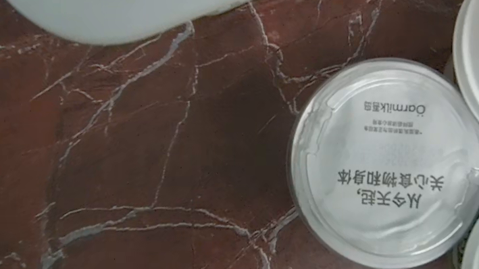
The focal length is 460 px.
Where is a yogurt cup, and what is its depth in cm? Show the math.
Position in the image: (386, 142)
Edge pixels: (331, 78), (444, 254)
Span in pixels = √((444 − 331)² + (254 − 78)²) = 209 px
Real span ≈ 7.2 cm
Distance = focal length × real span / span in pixels = 460 × 7.2 / 209 = 15.8 cm
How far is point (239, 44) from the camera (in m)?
0.229
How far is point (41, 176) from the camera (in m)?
0.226
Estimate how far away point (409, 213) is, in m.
0.166
